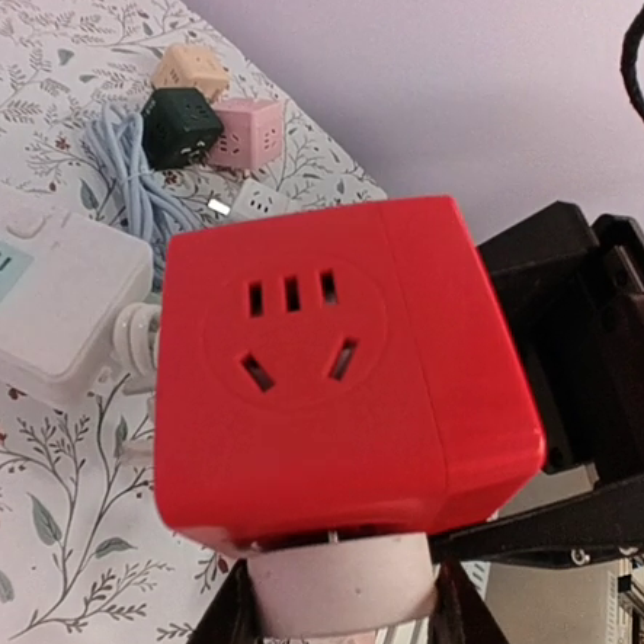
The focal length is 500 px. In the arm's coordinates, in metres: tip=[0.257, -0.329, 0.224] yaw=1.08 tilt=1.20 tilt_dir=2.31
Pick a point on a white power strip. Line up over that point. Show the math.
White power strip: pixel (10, 279)
Where the gripper would land: (346, 586)
Offset right in the picture ≈ -0.091 m
Offset up in the picture ≈ 0.104 m
Picture right, in the arm's axes = (cos(yaw), sin(yaw)) = (cos(1.08), sin(1.08)) = (0.471, 0.882)
Picture up, in the arm's axes = (-sin(yaw), cos(yaw)) = (-0.882, 0.471)
Move = offset right × picture right + offset up × picture up = -0.091 × (0.471, 0.882) + 0.104 × (-0.882, 0.471) = (-0.135, -0.031) m
Target = tip + move = (0.257, -0.329) + (-0.135, -0.031) = (0.122, -0.360) m
Distance to move = √((-0.135)² + (-0.031)²) = 0.139 m
Lined up to begin with (within 0.02 m)? 0.139 ≥ 0.02, so no
